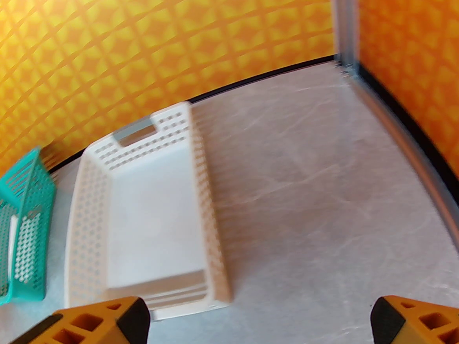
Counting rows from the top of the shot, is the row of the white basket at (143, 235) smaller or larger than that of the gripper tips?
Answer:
Smaller.
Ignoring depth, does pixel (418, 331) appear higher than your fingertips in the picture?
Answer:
No.
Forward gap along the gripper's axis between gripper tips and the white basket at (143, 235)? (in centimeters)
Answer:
About 21.7 centimeters.
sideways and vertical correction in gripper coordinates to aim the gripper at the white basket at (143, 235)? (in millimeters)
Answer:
162 millimeters left, 153 millimeters down.
